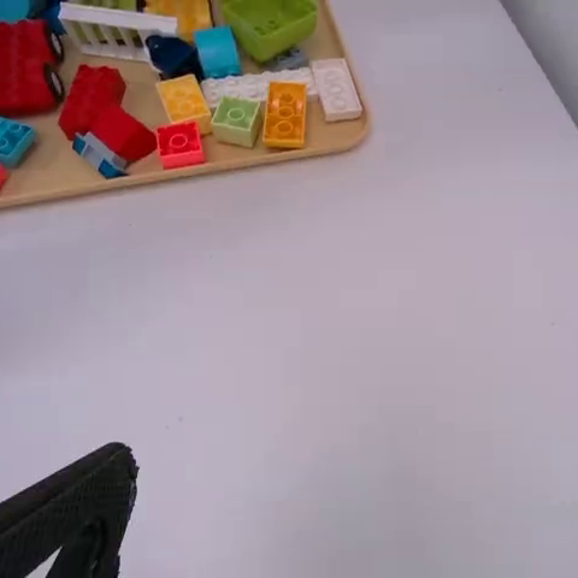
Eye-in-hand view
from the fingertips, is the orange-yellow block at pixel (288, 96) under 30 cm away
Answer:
No.
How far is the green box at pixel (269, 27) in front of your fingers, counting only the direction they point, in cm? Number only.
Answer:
41.5
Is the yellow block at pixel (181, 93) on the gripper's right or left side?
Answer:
left
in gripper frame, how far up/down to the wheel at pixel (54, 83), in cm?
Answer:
up 6.1
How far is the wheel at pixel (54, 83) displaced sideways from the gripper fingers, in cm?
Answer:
left 25.3
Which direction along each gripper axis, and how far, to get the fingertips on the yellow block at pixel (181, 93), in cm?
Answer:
left 14.8 / up 5.4 / forward 34.3
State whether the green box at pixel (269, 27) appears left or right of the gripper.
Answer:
left
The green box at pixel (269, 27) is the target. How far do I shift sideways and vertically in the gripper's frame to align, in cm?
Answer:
left 8.5 / up 10.5
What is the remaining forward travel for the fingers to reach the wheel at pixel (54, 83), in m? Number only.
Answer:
0.349
